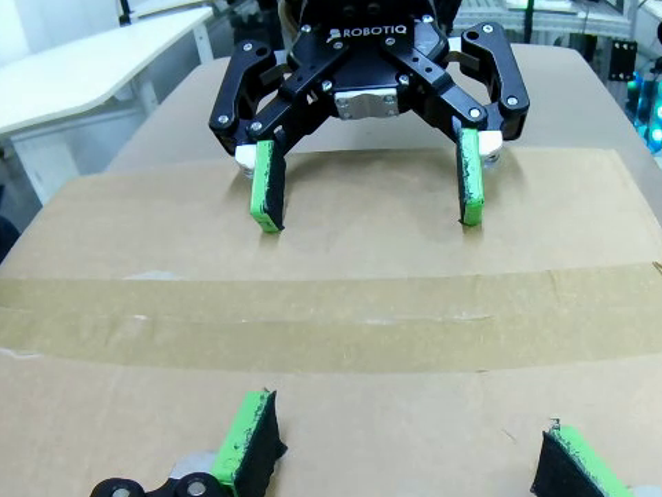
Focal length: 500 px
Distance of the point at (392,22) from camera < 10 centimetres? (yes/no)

No.

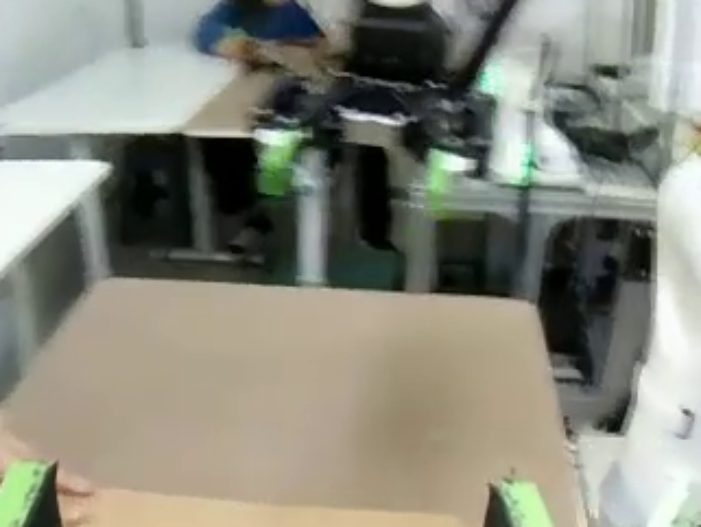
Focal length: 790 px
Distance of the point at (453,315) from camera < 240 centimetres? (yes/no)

Yes.

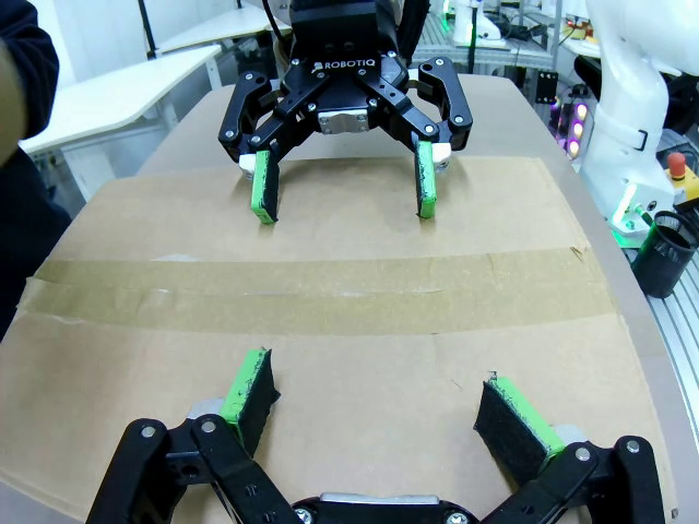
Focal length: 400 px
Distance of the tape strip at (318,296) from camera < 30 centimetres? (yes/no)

Yes.

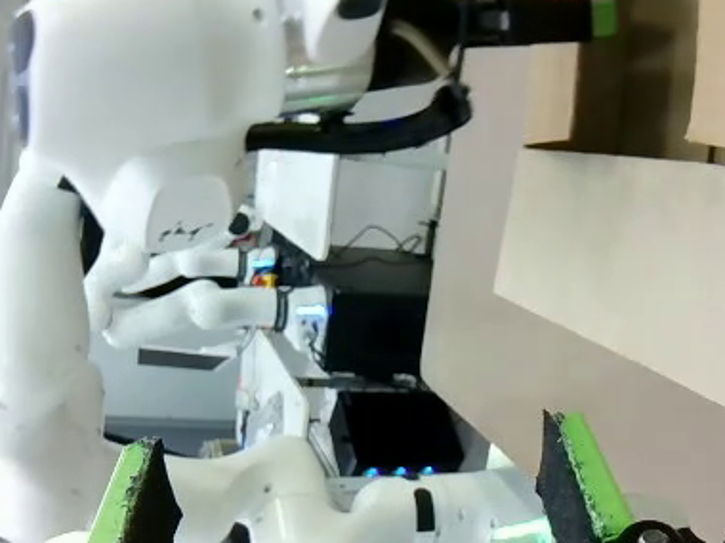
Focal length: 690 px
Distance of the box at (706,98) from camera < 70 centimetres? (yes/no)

Yes.

